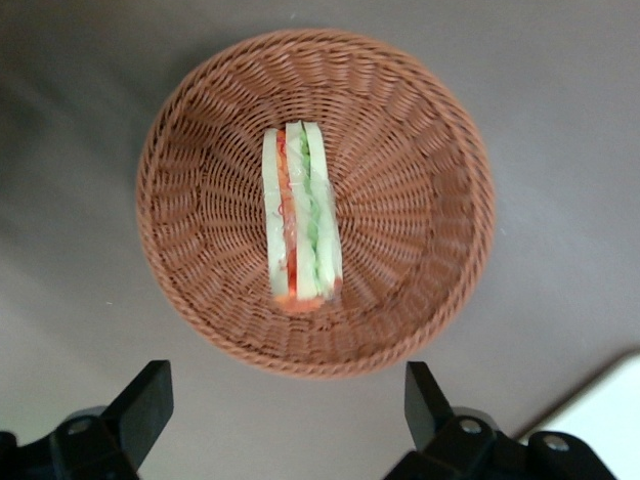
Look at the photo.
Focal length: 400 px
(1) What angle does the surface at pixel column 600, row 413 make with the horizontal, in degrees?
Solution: 1 deg.
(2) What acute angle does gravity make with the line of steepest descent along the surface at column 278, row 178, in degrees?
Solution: 45 deg.
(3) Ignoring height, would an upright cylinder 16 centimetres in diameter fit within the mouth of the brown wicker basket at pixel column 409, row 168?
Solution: Yes.
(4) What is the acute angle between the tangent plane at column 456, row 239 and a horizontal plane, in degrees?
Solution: 60 deg.
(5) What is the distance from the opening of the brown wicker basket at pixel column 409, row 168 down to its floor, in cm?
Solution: 4 centimetres.
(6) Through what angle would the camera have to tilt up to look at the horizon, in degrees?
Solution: 72 deg.
